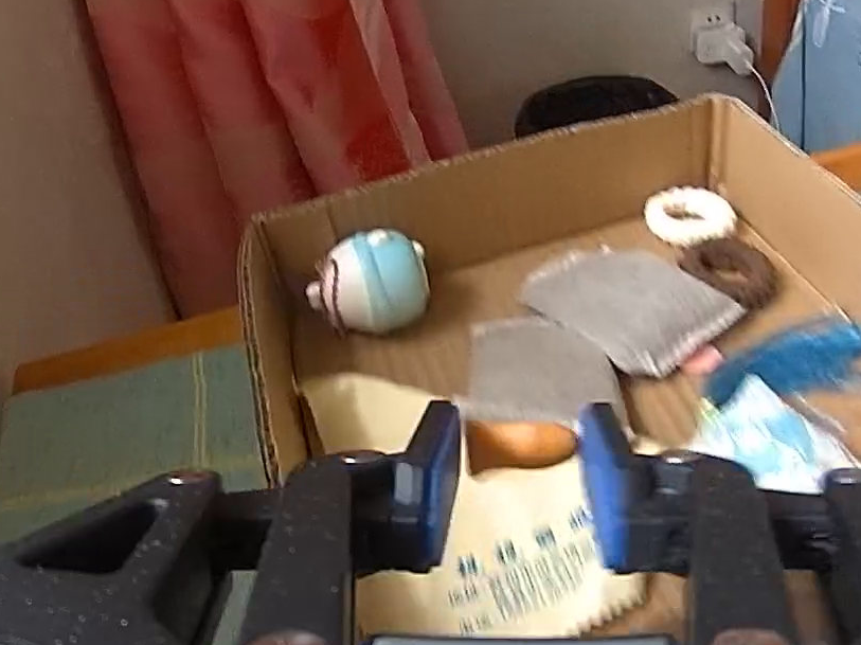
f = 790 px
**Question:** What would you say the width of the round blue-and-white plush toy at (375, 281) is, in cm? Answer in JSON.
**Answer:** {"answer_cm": 5}

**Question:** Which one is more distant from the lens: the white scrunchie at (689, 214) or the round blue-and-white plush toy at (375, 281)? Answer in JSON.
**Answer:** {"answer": "white scrunchie"}

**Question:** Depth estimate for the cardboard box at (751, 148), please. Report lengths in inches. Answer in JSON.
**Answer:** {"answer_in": 15}

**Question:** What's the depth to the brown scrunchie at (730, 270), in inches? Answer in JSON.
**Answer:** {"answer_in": 14}

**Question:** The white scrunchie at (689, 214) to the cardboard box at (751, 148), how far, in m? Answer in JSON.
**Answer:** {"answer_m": 0.05}

